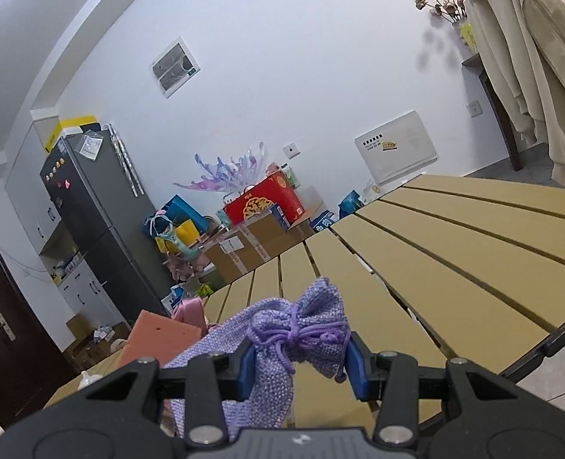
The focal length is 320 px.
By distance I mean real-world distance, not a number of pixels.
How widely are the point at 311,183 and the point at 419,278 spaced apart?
6.074 ft

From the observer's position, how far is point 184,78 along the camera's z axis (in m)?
2.11

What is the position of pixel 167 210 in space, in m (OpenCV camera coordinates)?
(-0.814, -0.148, 2.190)

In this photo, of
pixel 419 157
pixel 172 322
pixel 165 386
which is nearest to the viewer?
pixel 165 386

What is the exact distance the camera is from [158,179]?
2.46m

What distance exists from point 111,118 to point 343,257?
2699 mm

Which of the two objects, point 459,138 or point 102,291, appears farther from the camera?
point 102,291

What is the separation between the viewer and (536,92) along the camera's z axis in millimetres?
552

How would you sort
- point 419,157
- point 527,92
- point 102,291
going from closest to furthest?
point 527,92 < point 419,157 < point 102,291

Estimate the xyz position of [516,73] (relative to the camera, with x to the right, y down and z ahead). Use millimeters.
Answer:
(587, -426, 600)

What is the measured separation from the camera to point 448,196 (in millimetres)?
430

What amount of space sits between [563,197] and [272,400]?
0.33m

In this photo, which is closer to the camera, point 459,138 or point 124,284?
point 459,138

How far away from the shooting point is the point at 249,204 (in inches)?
70.75

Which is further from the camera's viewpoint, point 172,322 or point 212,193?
point 212,193

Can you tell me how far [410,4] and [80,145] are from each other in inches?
97.31

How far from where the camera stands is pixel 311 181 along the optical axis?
209.4 cm

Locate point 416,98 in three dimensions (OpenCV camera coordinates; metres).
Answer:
(0.786, -0.813, 1.721)

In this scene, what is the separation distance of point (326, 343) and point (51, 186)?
279.4 cm

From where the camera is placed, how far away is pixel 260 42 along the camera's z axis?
188.4 centimetres

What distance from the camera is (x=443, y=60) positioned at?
157.5 cm

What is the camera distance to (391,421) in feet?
0.19

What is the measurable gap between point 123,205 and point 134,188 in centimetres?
22.6
